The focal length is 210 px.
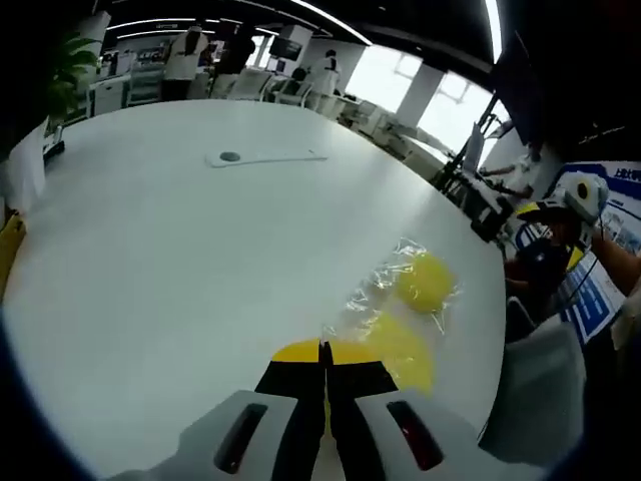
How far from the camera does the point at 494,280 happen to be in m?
0.408

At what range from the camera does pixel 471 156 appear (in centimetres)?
73.6

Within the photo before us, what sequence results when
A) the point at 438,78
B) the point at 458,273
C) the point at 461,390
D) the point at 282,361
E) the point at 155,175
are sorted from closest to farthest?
the point at 282,361
the point at 461,390
the point at 155,175
the point at 458,273
the point at 438,78

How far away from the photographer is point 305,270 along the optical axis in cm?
22.8

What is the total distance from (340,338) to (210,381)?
0.394 feet

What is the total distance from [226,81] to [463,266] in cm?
284.3

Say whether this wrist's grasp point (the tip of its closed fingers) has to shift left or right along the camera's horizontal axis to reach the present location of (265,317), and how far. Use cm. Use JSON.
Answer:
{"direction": "left", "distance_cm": 4.9}

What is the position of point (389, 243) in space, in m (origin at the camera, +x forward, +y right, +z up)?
(0.328, 0.102, -0.004)

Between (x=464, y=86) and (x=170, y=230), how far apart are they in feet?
17.381

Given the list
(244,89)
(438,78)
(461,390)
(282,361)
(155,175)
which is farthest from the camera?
(438,78)

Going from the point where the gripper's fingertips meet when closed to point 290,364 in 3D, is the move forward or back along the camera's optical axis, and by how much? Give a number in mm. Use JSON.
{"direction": "back", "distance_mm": 46}

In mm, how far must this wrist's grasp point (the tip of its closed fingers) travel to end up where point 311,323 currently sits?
66

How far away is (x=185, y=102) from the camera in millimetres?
544

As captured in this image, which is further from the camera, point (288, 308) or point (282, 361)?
point (288, 308)

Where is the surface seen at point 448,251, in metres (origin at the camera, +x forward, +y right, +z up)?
(0.396, 0.262, -0.022)

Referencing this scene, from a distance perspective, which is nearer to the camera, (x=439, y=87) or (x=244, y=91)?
(x=244, y=91)

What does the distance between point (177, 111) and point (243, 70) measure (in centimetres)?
183.6

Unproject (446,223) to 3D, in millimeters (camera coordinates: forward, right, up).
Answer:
(505, 328, 45)

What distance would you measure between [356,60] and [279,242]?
19.991 feet

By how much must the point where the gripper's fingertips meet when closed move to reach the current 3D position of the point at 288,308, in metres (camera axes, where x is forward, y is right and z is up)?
(0.063, -0.030, -0.012)

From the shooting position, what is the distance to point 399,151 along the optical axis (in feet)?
13.594

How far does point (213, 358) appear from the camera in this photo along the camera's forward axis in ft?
0.419

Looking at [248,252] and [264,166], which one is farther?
[264,166]

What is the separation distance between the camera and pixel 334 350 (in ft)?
0.302

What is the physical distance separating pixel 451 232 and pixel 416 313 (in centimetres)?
33.6

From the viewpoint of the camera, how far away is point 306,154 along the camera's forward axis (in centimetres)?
46.6

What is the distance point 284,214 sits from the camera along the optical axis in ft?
0.921
